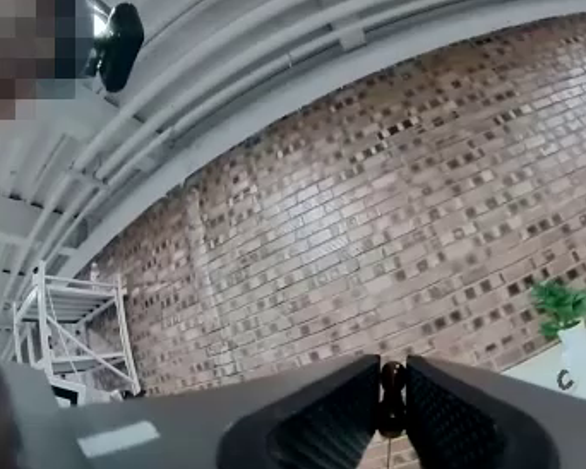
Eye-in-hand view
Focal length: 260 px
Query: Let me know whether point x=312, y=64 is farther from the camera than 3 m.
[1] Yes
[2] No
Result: 2
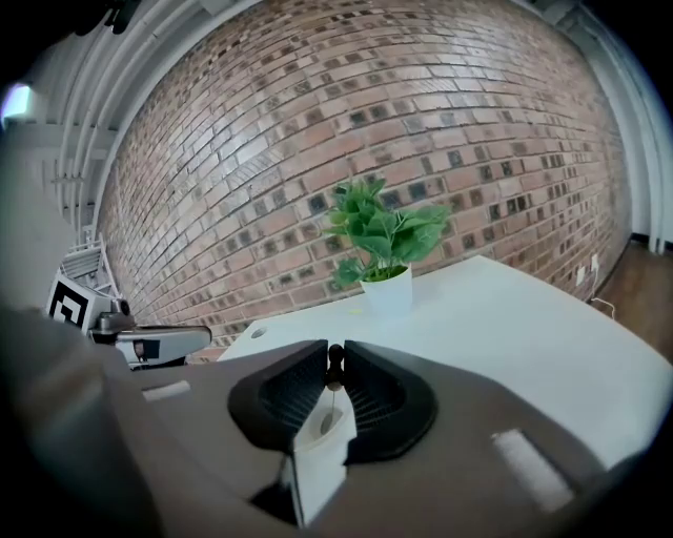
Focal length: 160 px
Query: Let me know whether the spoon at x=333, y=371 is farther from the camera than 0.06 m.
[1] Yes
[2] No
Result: 1
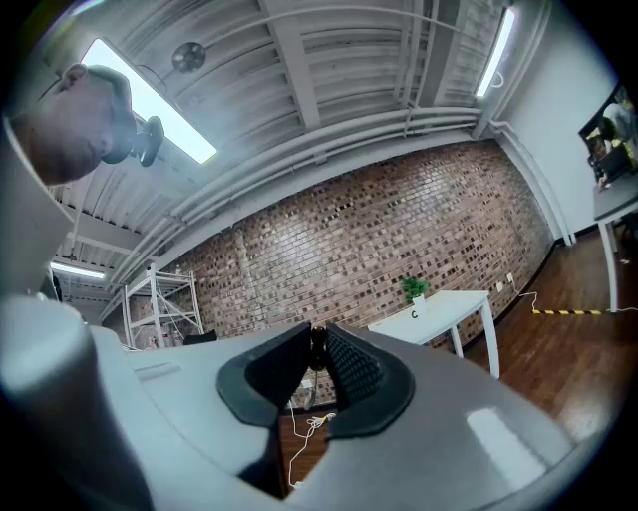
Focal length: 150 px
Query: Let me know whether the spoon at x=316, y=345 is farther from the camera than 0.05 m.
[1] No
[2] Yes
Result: 2
